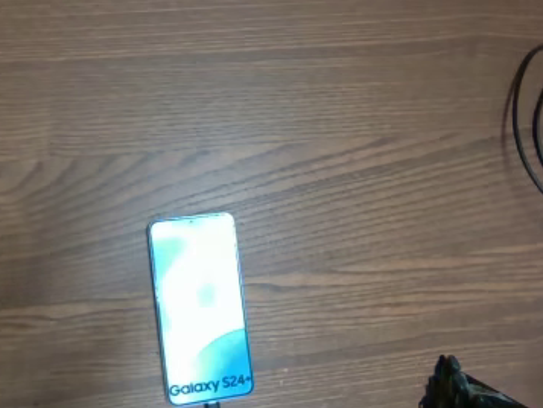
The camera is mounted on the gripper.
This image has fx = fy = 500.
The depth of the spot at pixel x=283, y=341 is 446 millimetres.
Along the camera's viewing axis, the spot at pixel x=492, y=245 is 524 millimetres out.
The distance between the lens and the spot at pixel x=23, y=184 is 395 millimetres.
